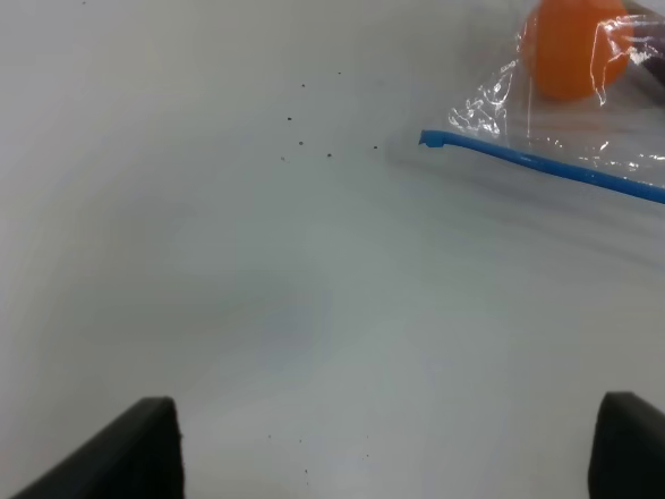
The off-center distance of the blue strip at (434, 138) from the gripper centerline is 1.9 in to the right.
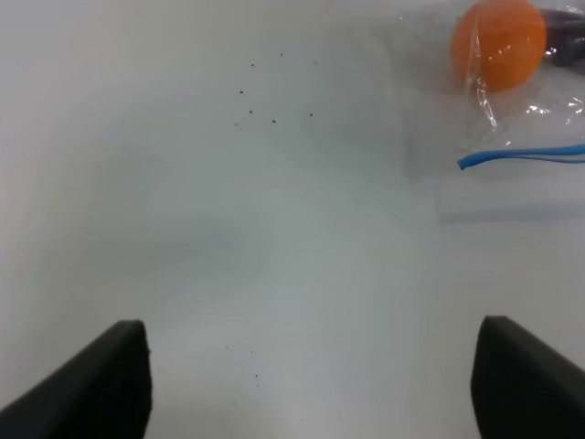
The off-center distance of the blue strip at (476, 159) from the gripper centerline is 6.2 in to the right.
